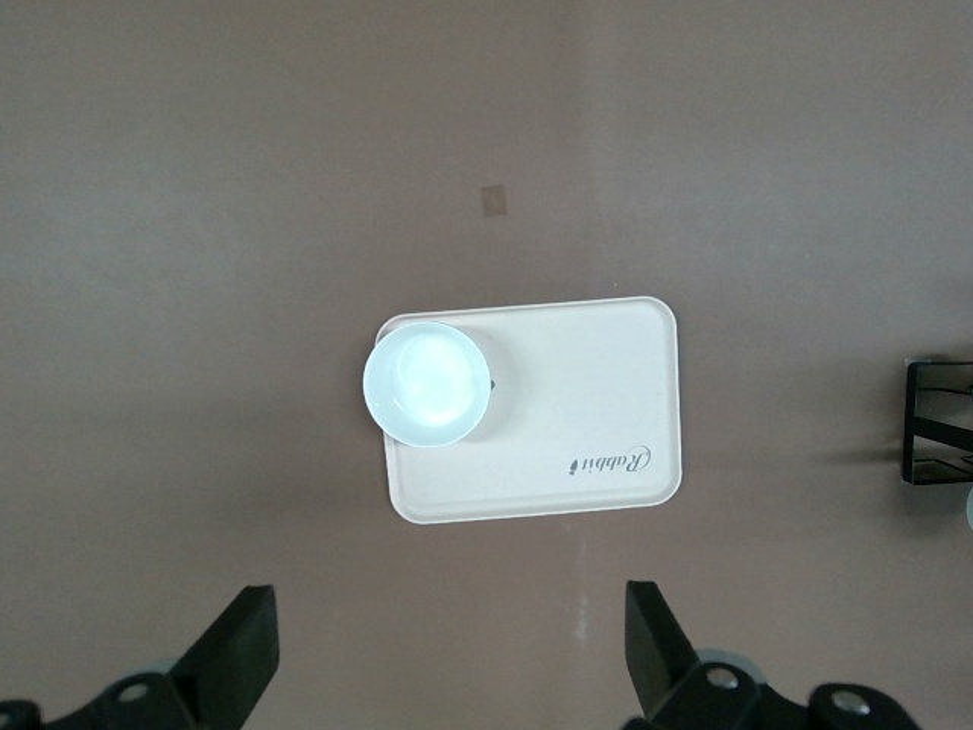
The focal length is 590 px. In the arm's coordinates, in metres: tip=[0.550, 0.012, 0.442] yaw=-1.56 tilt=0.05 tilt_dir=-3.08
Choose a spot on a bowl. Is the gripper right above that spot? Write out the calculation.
Bowl: at (427, 373)
Going straight down, the gripper lands at: (479, 378)
Offset right in the picture ≈ -0.052 m
Offset up in the picture ≈ 0.004 m
Picture right, in the arm's axes = (cos(yaw), sin(yaw)) = (cos(-1.56), sin(-1.56)) = (0.011, -1.000)
Picture up, in the arm's axes = (-sin(yaw), cos(yaw)) = (1.000, 0.011)
Move = offset right × picture right + offset up × picture up = -0.052 × (0.011, -1.000) + 0.004 × (1.000, 0.011) = (0.003, 0.052) m
Goal = tip + move = (0.550, 0.012) + (0.003, 0.052) = (0.553, 0.064) m
Length of the move = √(0.003² + 0.052²) = 0.052 m
Lined up (within 0.02 m)? 0.052 ≥ 0.02, so no
